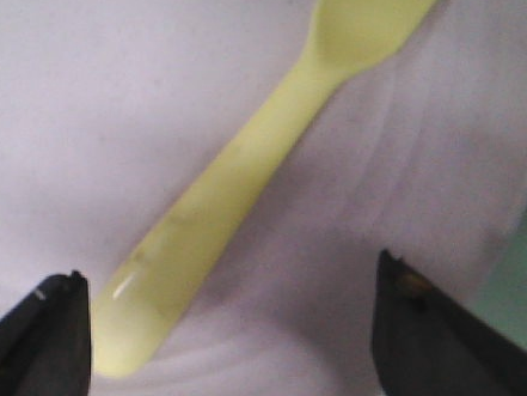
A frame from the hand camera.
how far forward must the claw go to be level with the plate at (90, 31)
1: 40.6 cm 2: 6.8 cm 3: 12.4 cm 4: 22.4 cm
2
Tell me the up/down offset of the plate relative to the end effector's line of sight in the wrist image.
1: down: 4.4 cm 2: up: 4.4 cm
2
How big is the sideways gap from the hand to the plate, and which way?
1: right: 3.9 cm 2: left: 3.9 cm
2
